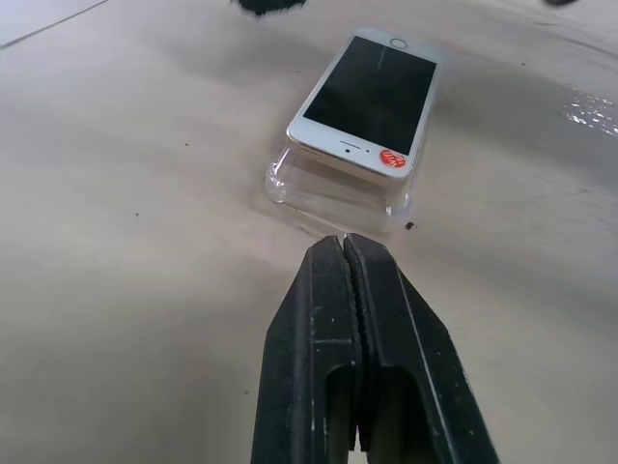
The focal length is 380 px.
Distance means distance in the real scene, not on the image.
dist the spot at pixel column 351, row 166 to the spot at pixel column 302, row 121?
I get 2.8 centimetres.
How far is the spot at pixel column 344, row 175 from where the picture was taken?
The depth is 14.6 centimetres.
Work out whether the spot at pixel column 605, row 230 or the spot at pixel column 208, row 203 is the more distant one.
It would be the spot at pixel column 605, row 230.
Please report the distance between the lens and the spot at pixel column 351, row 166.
That's 14.3 centimetres.
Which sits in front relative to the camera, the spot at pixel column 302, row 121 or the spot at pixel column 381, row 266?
The spot at pixel column 381, row 266, by the look of it.
